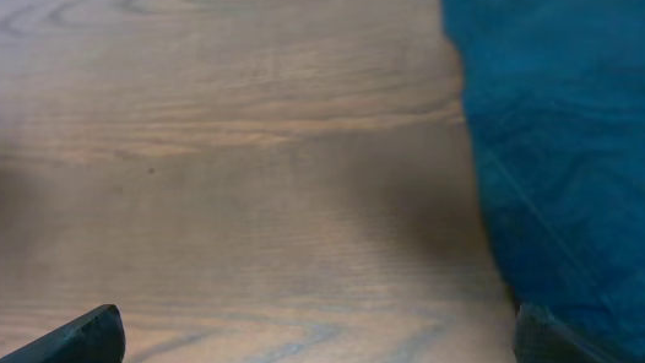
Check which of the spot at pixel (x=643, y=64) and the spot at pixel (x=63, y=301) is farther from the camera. the spot at pixel (x=63, y=301)
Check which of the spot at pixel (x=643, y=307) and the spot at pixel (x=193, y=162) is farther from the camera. the spot at pixel (x=193, y=162)
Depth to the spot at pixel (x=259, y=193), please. 379 mm
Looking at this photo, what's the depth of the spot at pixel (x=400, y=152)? 373 mm
